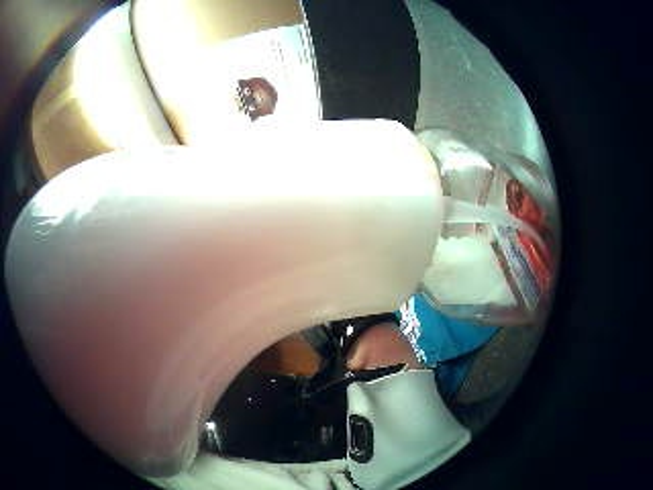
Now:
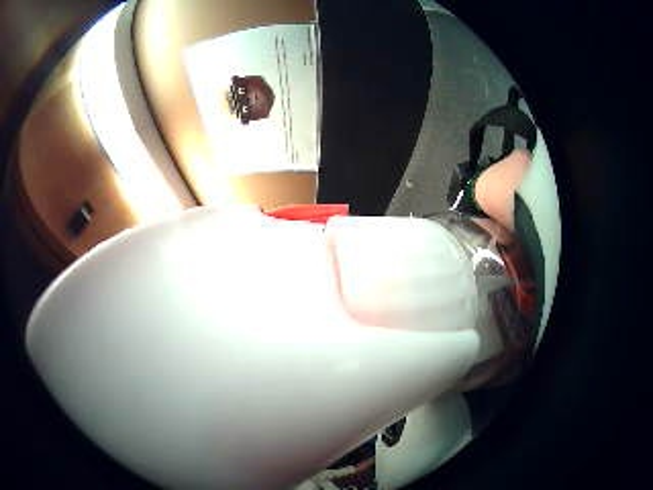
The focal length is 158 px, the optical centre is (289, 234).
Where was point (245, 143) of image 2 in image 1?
[254, 136]
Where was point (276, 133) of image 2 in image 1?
[281, 127]
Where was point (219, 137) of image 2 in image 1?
[229, 134]
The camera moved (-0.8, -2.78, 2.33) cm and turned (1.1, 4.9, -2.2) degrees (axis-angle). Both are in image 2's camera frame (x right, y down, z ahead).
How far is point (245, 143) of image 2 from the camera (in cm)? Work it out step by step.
In image 1: (254, 136)
Lens distortion: too large to triangulate
Depth ≈ 30.1 cm
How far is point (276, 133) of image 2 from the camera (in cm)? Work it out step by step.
In image 1: (281, 127)
Lens distortion: too large to triangulate
Depth ≈ 28.5 cm
